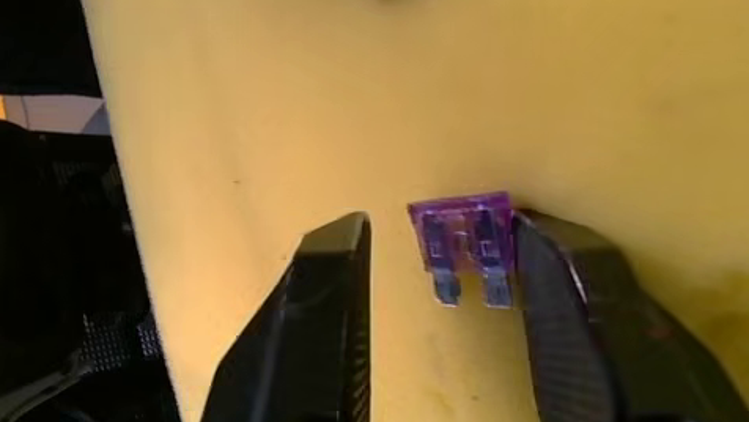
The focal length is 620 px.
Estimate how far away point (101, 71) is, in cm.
22.3
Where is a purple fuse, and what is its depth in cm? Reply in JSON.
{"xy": [466, 241], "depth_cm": 9.9}
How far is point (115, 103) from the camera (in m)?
0.21
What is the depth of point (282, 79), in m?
0.14
